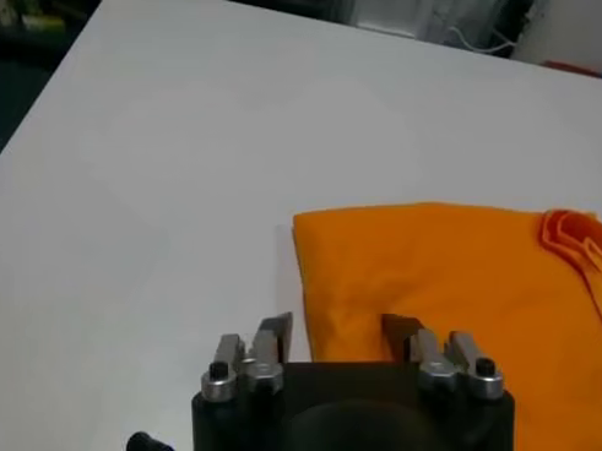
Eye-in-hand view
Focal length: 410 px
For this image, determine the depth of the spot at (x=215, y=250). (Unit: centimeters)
25.8 centimeters
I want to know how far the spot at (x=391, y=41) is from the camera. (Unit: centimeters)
54.8 centimeters
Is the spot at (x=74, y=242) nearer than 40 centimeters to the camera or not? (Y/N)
Y
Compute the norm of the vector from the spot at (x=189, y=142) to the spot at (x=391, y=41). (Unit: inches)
14.2 inches
